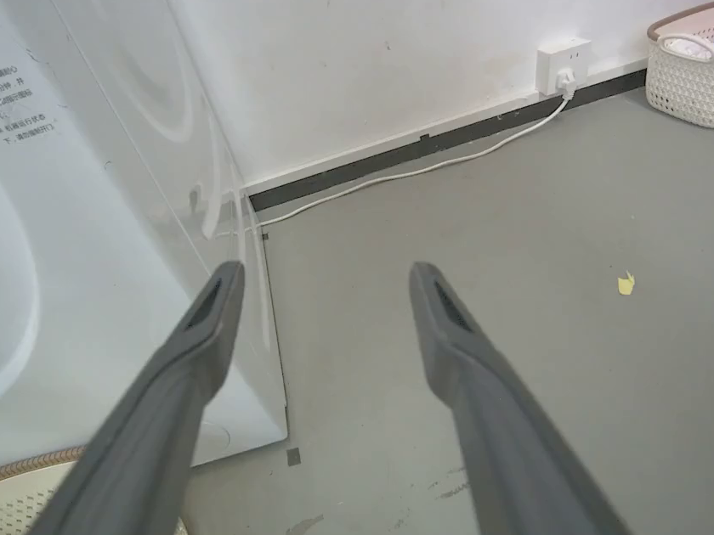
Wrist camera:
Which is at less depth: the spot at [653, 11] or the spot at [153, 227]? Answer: The spot at [153, 227]
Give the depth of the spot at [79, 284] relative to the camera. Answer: 29.9 centimetres
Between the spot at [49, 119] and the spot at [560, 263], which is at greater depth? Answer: The spot at [560, 263]
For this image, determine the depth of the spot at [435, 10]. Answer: 73.8 centimetres
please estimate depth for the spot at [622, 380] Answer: 54.4 centimetres
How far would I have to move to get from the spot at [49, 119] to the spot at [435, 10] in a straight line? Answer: 69.5 centimetres
